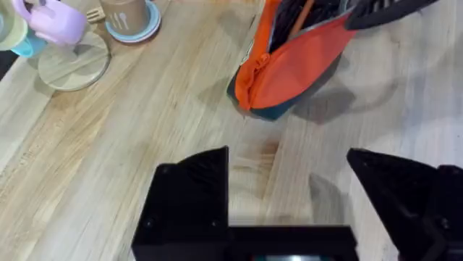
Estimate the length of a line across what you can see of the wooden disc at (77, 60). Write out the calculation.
Physical span ≈ 10.1 cm
Opposite edges: (39, 76), (107, 49)
Apparent span = √((107 − 39)² + (76 − 49)²) = 73 px
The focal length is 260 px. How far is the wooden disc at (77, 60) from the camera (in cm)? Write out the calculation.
Distance = focal length × physical span / apparent span = 260 × 10.1 / 73 = 36.0 cm
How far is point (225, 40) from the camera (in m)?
0.389
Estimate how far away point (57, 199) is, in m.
0.317
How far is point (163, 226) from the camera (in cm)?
9.8
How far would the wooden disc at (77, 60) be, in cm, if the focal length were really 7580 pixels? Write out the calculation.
Distance = focal length × physical span / apparent span = 7580 × 10.1 / 73 = 1048.7 cm
